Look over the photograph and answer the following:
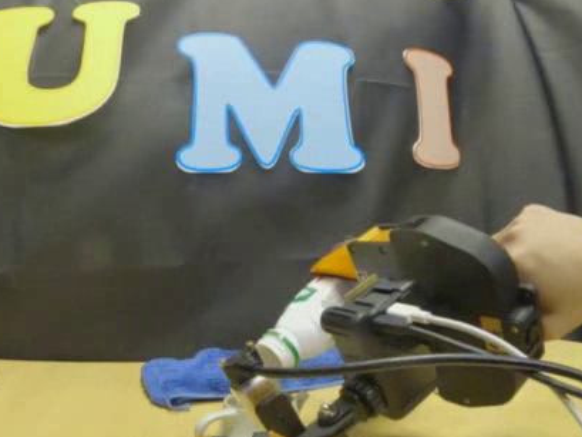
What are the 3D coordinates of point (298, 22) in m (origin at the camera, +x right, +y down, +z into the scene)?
(0.025, -0.473, 0.896)

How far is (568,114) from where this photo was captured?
3.065 ft

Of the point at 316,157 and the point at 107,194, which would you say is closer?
the point at 107,194

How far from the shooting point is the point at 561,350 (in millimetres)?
694

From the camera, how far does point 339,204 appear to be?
867 millimetres

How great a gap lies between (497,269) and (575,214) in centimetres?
89.1

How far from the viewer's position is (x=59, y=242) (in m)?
0.717

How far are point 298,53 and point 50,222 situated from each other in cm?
59.9

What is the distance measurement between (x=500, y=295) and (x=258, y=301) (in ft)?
2.044

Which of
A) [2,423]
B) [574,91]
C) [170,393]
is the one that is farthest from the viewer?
[574,91]

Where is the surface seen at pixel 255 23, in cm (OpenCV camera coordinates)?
(-6.3, -45.7, 86.8)

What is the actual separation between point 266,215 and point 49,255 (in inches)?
15.55

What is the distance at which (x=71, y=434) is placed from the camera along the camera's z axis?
1.311ft

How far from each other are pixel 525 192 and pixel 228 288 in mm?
712

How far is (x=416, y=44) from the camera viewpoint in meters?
0.980

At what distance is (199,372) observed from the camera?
59.1 centimetres

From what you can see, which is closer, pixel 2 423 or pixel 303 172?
pixel 2 423

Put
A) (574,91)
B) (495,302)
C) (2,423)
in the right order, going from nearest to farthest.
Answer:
(495,302), (2,423), (574,91)

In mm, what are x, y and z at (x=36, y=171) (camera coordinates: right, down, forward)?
(-441, -99, 711)

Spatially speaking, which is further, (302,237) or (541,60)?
(541,60)

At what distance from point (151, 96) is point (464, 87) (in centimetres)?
71.8

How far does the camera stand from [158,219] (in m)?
0.771

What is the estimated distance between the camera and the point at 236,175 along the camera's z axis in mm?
813
